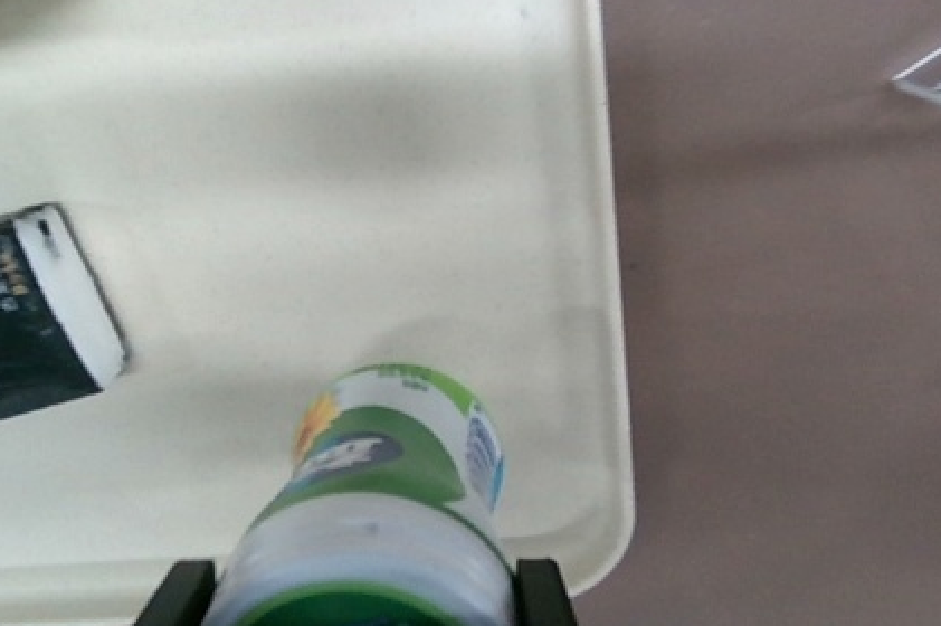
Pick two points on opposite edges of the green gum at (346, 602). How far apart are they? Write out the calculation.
Physical size ≈ 4.8 cm
Endpoints: (201, 619), (510, 584)
Size in the image = √((510 − 201)² + (619 − 584)²) = 311 px
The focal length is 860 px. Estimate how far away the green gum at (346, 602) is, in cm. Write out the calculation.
Depth = focal length × physical size / size in the image = 860 × 4.8 / 311 = 13.3 cm
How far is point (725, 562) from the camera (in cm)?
28.2
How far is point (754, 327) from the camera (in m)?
0.251
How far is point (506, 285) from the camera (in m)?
0.252
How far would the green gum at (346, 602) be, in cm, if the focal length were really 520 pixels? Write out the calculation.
Depth = focal length × physical size / size in the image = 520 × 4.8 / 311 = 8.0 cm
